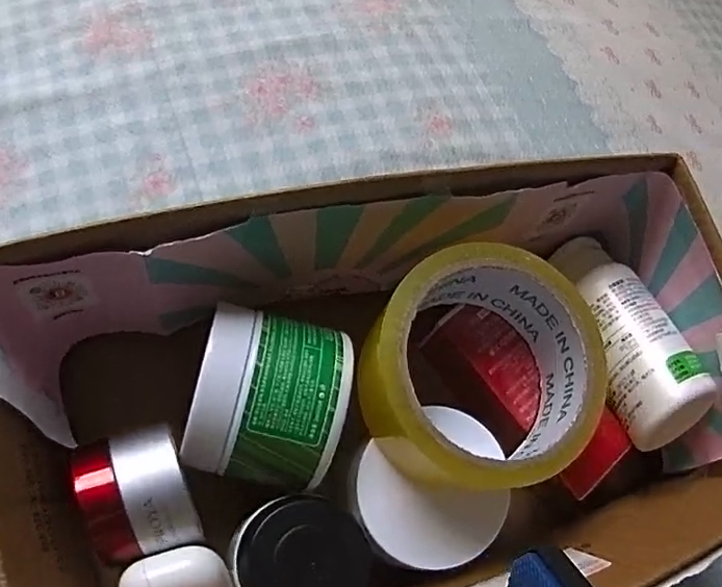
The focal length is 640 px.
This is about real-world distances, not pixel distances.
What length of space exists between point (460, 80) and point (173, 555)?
317mm

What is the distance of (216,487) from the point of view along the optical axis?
0.25 meters

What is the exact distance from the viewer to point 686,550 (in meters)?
0.21

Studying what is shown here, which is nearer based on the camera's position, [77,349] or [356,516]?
[356,516]

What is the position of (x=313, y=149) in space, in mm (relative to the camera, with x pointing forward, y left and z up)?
(345, 24, 79)

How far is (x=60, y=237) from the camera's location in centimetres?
20.0

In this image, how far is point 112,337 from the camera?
278mm

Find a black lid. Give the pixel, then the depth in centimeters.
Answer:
(300,561), 22.5 centimeters

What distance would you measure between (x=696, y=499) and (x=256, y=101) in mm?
309

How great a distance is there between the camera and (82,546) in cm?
23.4

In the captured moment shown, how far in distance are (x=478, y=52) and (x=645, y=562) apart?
32.1cm

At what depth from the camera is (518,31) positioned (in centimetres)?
42.0

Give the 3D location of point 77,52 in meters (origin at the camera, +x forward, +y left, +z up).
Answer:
(0.342, 0.164, 0.151)

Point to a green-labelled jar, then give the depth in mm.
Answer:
[274, 400], 226 mm

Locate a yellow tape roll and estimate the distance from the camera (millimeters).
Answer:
[492,363], 279 millimeters

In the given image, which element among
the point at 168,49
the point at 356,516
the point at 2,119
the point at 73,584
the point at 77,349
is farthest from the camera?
the point at 168,49

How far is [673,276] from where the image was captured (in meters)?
0.30

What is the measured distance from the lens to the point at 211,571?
0.22 metres

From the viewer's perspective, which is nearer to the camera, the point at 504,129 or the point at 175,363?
the point at 175,363

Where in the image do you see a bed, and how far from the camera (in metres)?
[242, 72], 0.356 metres

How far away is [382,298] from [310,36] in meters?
0.18
